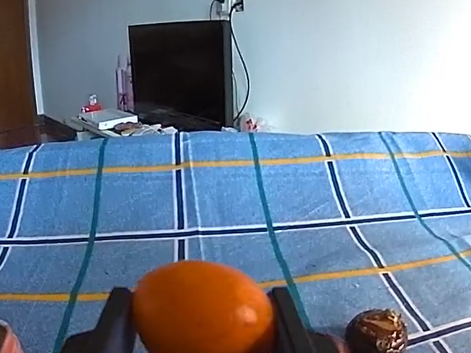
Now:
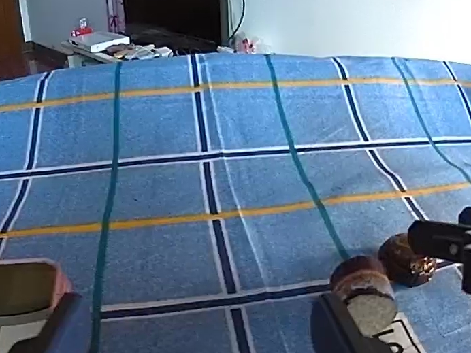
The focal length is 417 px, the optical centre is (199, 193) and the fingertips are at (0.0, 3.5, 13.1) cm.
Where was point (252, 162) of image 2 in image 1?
[227, 240]
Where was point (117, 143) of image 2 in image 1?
[96, 217]
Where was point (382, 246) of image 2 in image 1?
[349, 324]
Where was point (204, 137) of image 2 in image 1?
[182, 214]
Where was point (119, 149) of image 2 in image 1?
[97, 223]
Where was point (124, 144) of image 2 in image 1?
[102, 219]
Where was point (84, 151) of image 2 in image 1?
[64, 223]
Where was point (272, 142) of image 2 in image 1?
[250, 220]
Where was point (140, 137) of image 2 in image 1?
[119, 212]
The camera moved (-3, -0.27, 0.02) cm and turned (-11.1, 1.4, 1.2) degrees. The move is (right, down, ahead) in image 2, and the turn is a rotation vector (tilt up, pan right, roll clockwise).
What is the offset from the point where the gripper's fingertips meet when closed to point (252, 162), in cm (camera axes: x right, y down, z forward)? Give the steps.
Match in image 1: (227, 240)
Lens distortion: small
With the camera's turn undone = (227, 240) rotated by (11.1, -1.4, -1.2) degrees = (217, 158)
Parallax in x = 217 - 252 = -35 px
Pixels from centre = 217 - 199 = 18 px
Depth = (focal length * move right - pixels from centre * move ahead) / parallax = (417 * (-3) - 18 * 0.02) / (-35) = (-1251 - 0.36) / (-35) = -1251.36 / (-35) = 35.8 cm
Right of the camera = (x - centre x) * depth / focal length = (252 - 199) * 35.8 / 417 = 4.6 cm
Down from the camera = (y - centre y) * depth / focal length = (162 - 193) * 35.8 / 417 = -2.7 cm
From the fingertips = (right, down, depth) - fingertips = (4.6, -2.7, 35.8) - (0.0, 3.5, 13.1) = (4.6, -6.2, 22.7) cm
Between the fingers? no
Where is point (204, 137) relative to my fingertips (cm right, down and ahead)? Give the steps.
Match in image 1: (182, 214)
Lens distortion: small
With the camera's turn undone = (182, 214) rotated by (11.1, -1.4, -1.2) degrees = (171, 133)
Parallax in x = 171 - 204 = -33 px
Pixels from centre = 171 - 199 = -28 px
Depth = (focal length * move right - pixels from centre * move ahead) / parallax = (417 * (-3) - (-28) * 0.02) / (-33) = (-1251 - (-0.56)) / (-33) = -1250.44 / (-33) = 37.9 cm
Right of the camera = (x - centre x) * depth / focal length = (204 - 199) * 37.9 / 417 = 0.5 cm
Down from the camera = (y - centre y) * depth / focal length = (137 - 193) * 37.9 / 417 = -5.1 cm
From the fingertips = (right, down, depth) - fingertips = (0.5, -5.1, 37.9) - (0.0, 3.5, 13.1) = (0.5, -8.6, 24.8) cm
Between the fingers? no
